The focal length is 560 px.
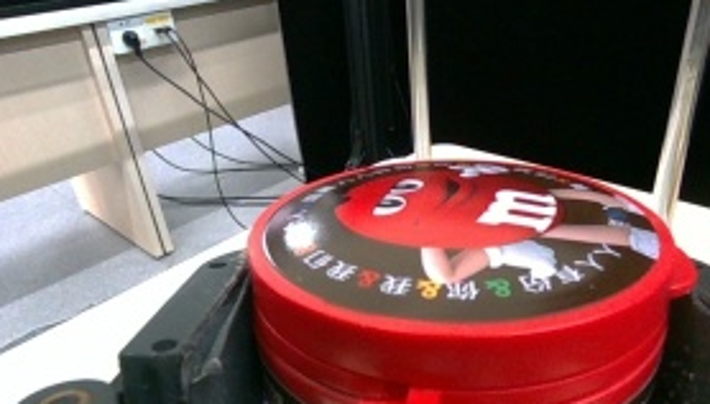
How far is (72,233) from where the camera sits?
1.810 metres

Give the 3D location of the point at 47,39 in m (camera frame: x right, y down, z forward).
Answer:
(-0.667, -0.351, 1.296)

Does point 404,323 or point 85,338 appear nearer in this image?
point 404,323

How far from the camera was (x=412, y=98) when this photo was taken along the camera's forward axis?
35.8 centimetres

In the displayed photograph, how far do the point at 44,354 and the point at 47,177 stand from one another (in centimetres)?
127.1

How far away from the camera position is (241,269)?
88mm

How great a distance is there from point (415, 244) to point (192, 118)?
1.551 meters

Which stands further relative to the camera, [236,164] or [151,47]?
[236,164]

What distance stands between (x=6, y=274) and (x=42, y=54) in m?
0.686

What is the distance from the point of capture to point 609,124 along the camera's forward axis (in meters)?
1.032

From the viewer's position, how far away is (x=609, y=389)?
66 millimetres

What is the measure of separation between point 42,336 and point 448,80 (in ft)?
3.795

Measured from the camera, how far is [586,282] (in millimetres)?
69

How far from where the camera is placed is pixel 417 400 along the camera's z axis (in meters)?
0.064

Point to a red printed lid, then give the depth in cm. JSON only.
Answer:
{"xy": [463, 236], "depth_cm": 8.2}

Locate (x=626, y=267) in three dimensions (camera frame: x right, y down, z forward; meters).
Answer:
(0.037, 0.009, 0.072)

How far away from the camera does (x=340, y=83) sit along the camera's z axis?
142.1 centimetres

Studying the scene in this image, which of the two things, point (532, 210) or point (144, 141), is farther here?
point (144, 141)
